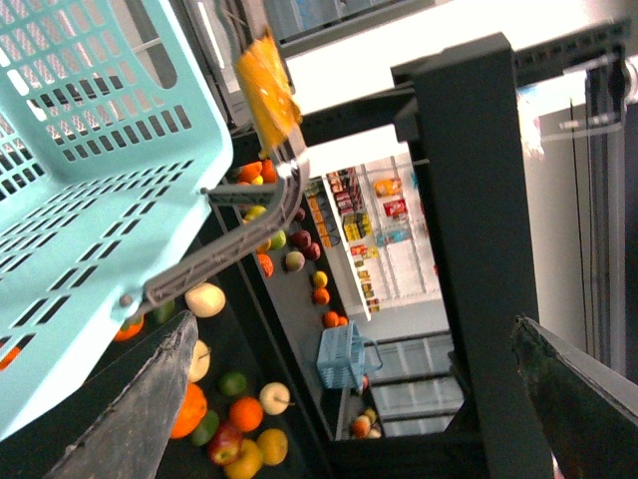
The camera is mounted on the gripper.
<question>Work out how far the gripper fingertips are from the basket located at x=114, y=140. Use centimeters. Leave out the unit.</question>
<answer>39.0</answer>
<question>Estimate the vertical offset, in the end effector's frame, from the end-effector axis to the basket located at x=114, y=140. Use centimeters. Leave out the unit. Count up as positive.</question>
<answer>-4.0</answer>
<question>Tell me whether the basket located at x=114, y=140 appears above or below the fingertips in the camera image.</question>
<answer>above</answer>
